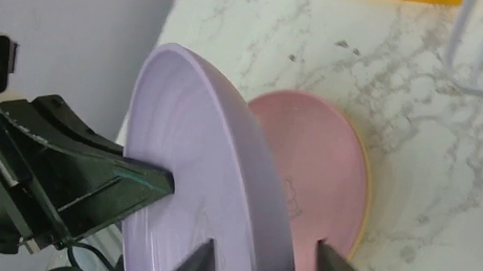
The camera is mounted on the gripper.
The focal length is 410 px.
- Would tapping the pink plate at pixel (315, 184) from the left move it closer to the middle of the image?
- No
- To push the pink plate at pixel (315, 184) off the farther of the photo's left and right edges, which side of it do I poke, left or right?
- Right
